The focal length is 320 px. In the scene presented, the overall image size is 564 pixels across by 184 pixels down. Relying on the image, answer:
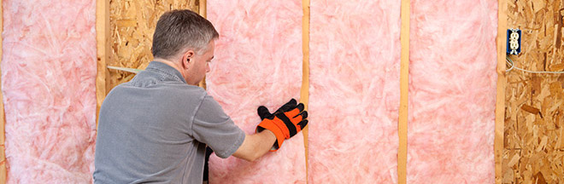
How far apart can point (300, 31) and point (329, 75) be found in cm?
30

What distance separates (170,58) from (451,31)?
1.62 m

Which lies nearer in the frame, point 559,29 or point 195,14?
point 195,14

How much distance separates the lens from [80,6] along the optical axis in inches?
75.0

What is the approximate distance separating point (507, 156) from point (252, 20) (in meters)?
1.95

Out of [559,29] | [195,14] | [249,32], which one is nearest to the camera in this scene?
[195,14]

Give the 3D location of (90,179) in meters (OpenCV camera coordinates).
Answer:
(-1.15, 0.52, 1.94)

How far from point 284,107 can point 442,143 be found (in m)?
1.02

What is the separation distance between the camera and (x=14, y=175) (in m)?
1.90

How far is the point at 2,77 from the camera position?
73.4 inches

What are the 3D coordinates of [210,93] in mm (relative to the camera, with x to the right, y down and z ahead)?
(-400, 7, 1815)

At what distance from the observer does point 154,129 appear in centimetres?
118

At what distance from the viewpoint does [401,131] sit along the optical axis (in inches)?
76.7

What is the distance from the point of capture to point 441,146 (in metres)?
1.98

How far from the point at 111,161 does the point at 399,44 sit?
63.2 inches

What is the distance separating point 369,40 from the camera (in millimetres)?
1908

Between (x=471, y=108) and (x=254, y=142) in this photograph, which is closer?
(x=254, y=142)

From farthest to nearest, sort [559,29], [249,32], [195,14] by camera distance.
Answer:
1. [559,29]
2. [249,32]
3. [195,14]

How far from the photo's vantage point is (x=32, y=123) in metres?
1.88

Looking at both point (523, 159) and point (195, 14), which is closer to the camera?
point (195, 14)

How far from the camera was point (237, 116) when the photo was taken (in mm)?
1822

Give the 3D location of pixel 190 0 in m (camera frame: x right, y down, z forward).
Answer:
(-0.56, -0.57, 2.00)

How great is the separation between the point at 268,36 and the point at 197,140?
2.61 feet
